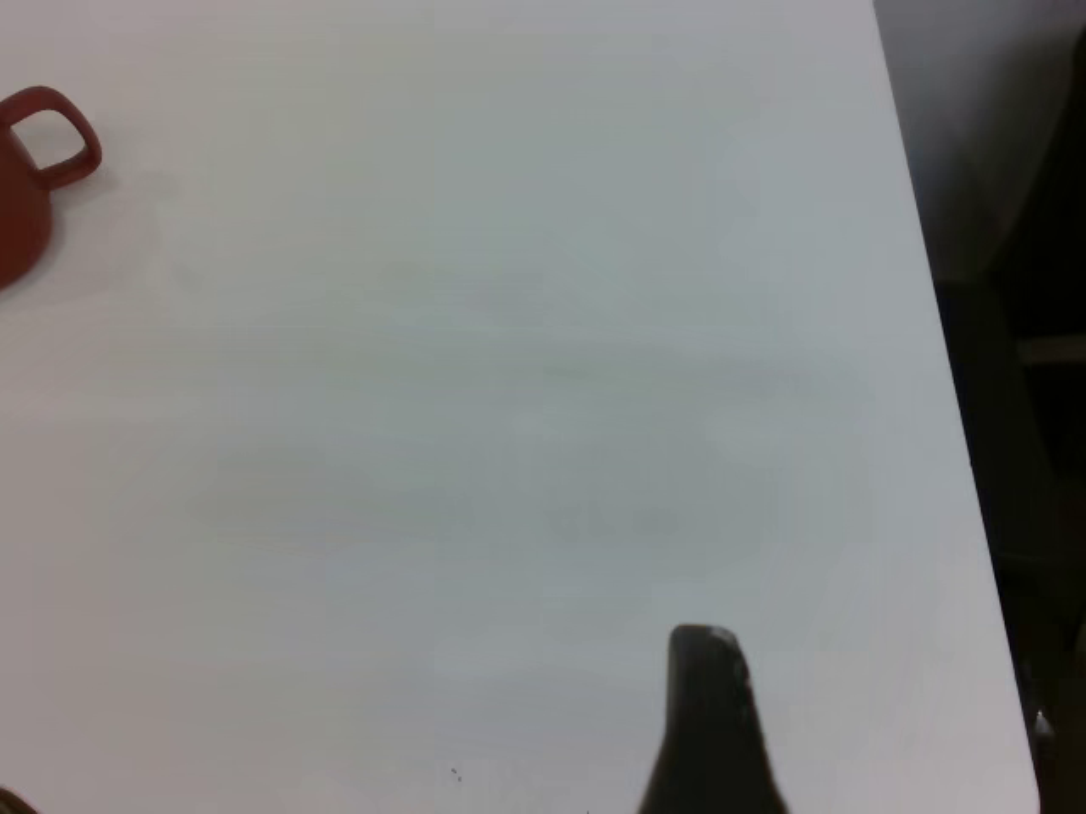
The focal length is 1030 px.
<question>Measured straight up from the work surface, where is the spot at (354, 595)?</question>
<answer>0 millimetres.</answer>
